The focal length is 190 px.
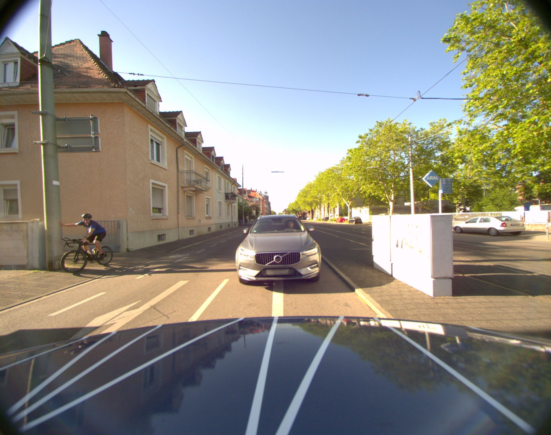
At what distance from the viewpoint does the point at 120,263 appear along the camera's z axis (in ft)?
25.1

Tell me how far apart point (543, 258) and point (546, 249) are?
3.35 metres

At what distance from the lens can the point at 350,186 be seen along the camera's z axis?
40558 mm

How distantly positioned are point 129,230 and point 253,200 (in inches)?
2763

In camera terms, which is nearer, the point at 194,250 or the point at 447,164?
the point at 194,250

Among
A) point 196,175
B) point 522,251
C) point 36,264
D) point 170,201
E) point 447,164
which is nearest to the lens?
point 36,264

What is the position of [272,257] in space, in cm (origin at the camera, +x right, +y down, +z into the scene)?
(-8, 76, 384)

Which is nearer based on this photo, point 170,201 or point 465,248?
point 465,248

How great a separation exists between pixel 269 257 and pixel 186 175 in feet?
48.7

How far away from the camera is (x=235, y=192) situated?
33035mm

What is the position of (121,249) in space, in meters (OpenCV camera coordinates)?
(-7.21, 1.37, 9.02)

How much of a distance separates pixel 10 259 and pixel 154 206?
6.20 m

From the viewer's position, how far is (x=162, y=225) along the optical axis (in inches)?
480

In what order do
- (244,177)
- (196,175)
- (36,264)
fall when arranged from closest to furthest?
1. (36,264)
2. (196,175)
3. (244,177)

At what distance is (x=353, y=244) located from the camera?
1040 centimetres

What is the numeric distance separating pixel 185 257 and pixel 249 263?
6.35 m

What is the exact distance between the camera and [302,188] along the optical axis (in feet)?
261

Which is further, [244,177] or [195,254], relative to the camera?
[244,177]

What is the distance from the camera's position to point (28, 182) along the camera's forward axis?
9.21 m

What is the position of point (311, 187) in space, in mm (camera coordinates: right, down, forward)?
(13254, -12524, 74382)

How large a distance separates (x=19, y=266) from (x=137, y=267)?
2.91m

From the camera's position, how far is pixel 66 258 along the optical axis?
563 centimetres

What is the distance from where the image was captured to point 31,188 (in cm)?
923
